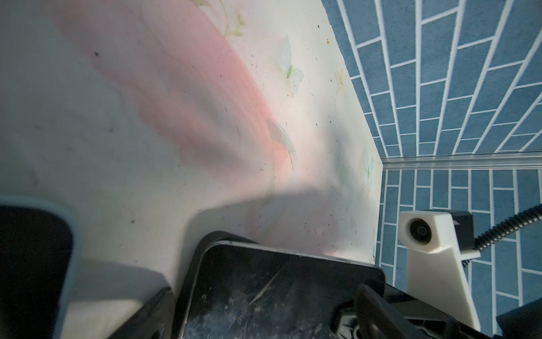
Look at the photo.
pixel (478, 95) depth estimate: 34.6 centimeters
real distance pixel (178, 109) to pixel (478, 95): 51.4 centimeters
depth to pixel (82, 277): 7.2 centimeters
